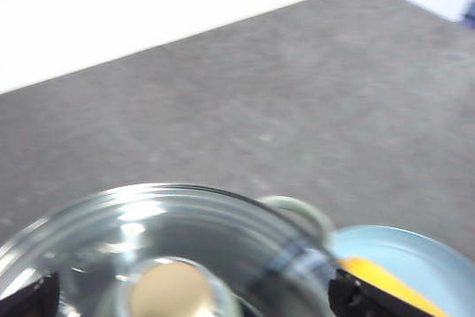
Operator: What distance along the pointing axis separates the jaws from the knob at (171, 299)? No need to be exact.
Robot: around 4 centimetres
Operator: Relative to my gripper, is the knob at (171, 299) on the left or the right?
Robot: left
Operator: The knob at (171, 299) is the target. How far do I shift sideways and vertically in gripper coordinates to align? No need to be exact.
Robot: 1 centimetre to the left, then 3 centimetres down
